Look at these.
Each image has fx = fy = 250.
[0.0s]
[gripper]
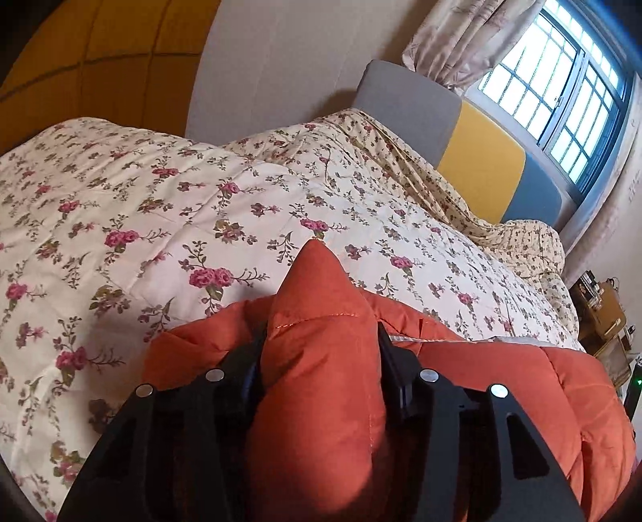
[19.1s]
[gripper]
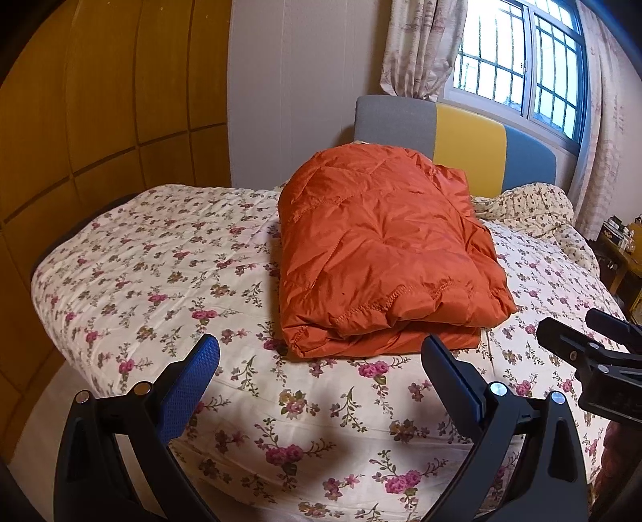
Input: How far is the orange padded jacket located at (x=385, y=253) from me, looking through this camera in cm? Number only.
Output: 20.4
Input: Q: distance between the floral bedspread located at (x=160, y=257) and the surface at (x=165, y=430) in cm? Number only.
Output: 39.8
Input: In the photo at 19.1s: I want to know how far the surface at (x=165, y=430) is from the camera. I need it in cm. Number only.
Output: 5.6
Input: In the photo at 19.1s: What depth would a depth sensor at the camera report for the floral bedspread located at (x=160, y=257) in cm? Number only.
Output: 37.2
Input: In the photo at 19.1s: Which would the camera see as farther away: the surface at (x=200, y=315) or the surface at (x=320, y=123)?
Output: surface at (x=320, y=123)
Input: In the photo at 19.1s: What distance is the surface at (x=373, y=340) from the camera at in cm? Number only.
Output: 21.6
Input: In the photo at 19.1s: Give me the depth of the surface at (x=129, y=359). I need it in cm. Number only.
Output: 20.1
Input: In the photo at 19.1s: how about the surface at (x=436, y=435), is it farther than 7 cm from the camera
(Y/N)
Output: Y
